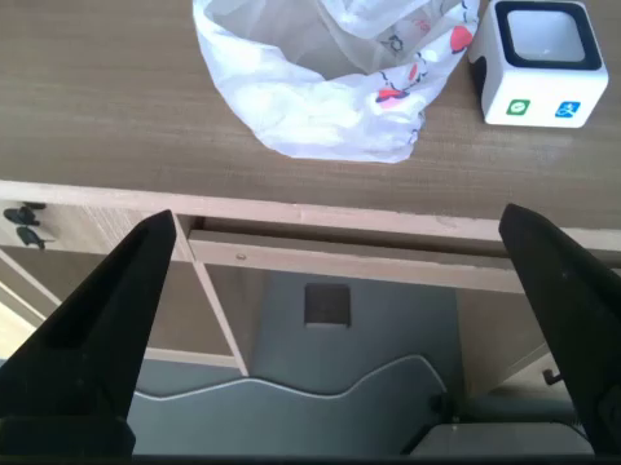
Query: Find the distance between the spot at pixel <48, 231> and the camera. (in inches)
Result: 18.2 inches.
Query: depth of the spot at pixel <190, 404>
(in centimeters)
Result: 94.3 centimeters.
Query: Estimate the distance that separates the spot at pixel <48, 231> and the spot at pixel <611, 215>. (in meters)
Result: 0.553 meters.
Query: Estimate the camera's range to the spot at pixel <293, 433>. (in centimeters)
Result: 91.3 centimeters.
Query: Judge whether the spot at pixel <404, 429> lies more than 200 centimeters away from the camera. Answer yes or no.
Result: No.
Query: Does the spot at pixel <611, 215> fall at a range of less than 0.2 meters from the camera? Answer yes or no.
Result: No.
